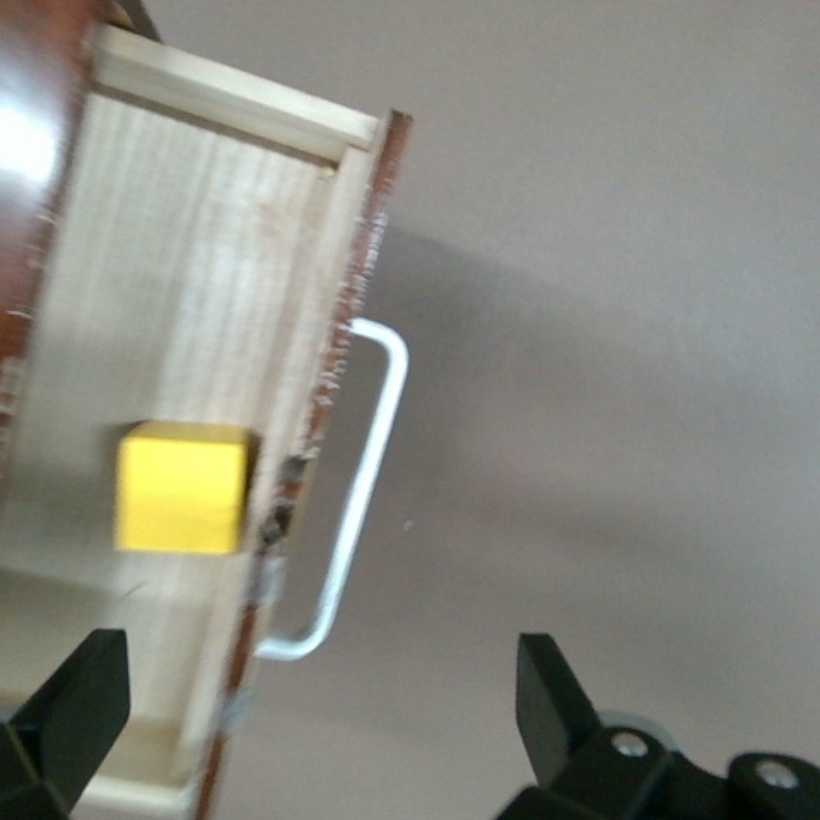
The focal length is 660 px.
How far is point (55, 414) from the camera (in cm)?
31.3
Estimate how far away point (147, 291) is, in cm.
31.0
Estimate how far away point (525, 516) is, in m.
0.479
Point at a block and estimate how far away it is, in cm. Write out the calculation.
Pixel: (180, 489)
Opposite edges: (182, 554), (189, 424)
Apparent span = √((189 − 182)² + (554 − 424)²) = 130 px
Actual span ≈ 5.8 cm
Distance from the camera = focal length × actual span / apparent span = 660 × 5.8 / 130 = 29.4 cm
